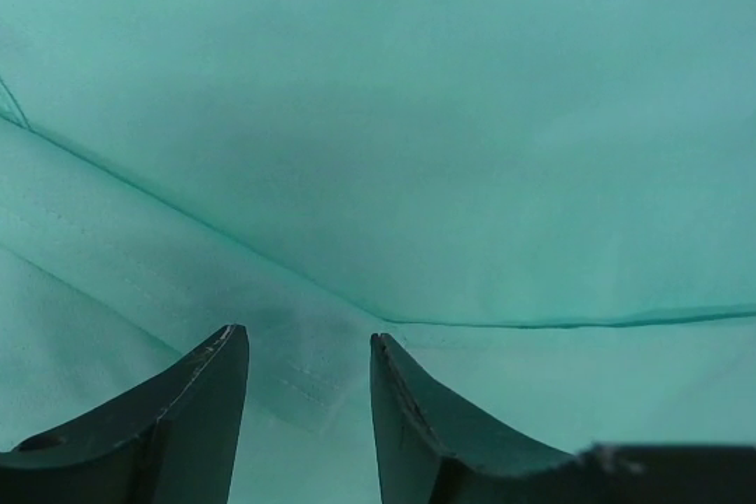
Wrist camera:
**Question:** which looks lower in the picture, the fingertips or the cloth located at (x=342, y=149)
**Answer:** The fingertips.

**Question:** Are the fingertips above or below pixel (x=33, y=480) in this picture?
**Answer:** Above.

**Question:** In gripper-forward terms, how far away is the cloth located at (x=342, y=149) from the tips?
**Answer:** Roughly 6.6 centimetres.

